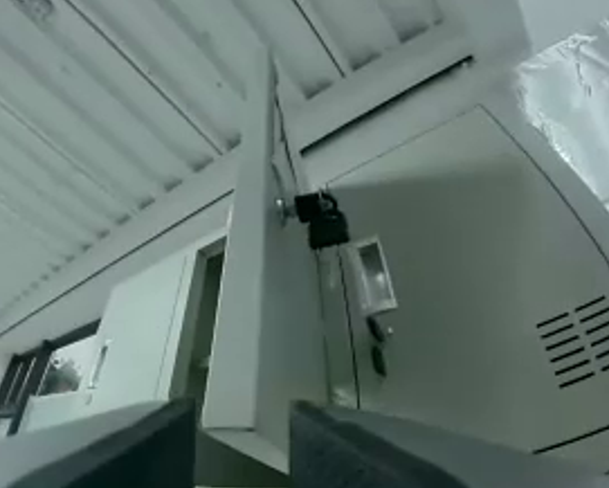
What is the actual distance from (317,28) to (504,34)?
76.5 centimetres

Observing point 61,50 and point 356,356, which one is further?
point 61,50

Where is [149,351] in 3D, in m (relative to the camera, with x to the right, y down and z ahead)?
(-0.269, 0.196, 0.546)

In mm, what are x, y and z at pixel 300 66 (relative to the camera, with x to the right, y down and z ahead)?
(1, -812, 1459)

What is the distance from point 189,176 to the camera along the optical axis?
73.02 inches

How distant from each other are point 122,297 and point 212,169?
119.4 centimetres

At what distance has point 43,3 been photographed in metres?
1.019

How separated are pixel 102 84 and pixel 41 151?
635 millimetres

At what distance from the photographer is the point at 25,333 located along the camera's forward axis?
270.6 cm

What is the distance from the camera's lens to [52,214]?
193.3 centimetres

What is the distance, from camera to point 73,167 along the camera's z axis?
1.683m

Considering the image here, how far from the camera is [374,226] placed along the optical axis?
0.451 metres

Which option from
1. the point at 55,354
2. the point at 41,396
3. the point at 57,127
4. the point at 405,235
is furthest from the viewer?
the point at 55,354

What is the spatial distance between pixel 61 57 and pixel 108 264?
130.7 cm

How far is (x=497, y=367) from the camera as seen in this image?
278 mm

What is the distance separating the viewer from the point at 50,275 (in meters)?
2.433

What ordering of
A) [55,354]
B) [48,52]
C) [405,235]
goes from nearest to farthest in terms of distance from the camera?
[405,235], [48,52], [55,354]

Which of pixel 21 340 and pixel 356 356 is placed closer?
pixel 356 356

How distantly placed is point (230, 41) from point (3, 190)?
1.810 m

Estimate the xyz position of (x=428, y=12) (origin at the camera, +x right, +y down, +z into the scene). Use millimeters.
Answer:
(579, -997, 1319)

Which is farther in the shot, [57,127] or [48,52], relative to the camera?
[57,127]

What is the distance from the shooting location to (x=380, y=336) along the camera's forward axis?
0.347 metres

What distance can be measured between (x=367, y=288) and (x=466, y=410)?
0.168 metres
